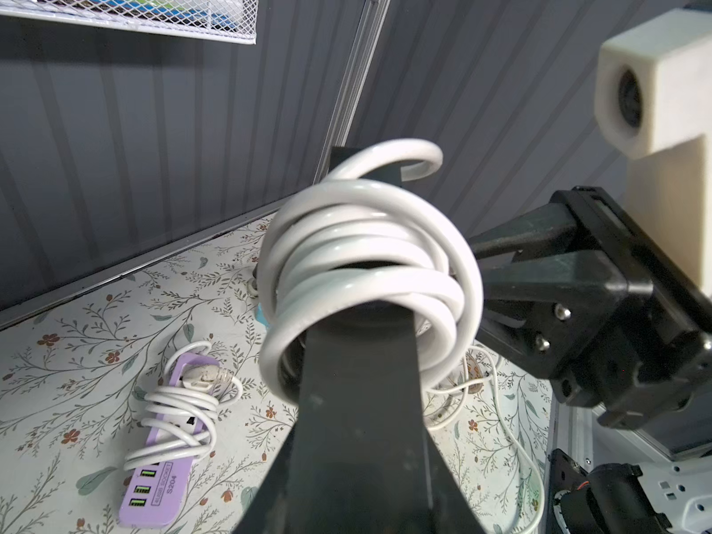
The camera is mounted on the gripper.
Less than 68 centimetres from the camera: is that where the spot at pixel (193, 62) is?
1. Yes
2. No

1

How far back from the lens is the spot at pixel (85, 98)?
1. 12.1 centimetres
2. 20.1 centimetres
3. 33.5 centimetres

3

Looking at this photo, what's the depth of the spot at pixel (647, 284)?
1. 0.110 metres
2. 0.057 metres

1

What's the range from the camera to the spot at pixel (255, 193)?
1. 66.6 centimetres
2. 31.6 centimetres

1

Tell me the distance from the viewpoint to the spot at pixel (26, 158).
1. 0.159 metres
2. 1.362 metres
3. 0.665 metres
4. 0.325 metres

4

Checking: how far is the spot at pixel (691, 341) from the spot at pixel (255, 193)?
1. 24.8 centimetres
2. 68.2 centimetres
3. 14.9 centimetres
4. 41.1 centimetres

2

